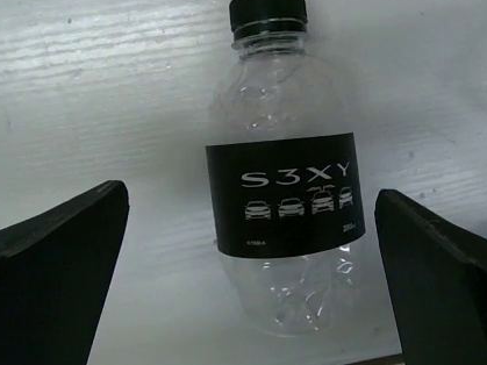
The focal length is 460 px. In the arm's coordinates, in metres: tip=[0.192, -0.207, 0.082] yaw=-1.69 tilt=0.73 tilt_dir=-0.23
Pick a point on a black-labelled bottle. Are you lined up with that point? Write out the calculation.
Black-labelled bottle: pixel (284, 160)
Spot straight below the gripper: (246, 184)
Error right in the picture ≈ 0.013 m
Error up in the picture ≈ 0.010 m
Picture right, in the arm's axes = (cos(yaw), sin(yaw)) = (cos(-1.69), sin(-1.69)) = (-0.119, -0.993)
Picture up, in the arm's axes = (-sin(yaw), cos(yaw)) = (0.993, -0.119)
Move = error right × picture right + error up × picture up = 0.013 × (-0.119, -0.993) + 0.010 × (0.993, -0.119) = (0.008, -0.014) m
Goal = tip + move = (0.192, -0.207) + (0.008, -0.014) = (0.200, -0.221) m
Length of the move = √(0.008² + (-0.014)²) = 0.016 m
Lined up (within 0.02 m)? 0.016 < 0.02, so yes
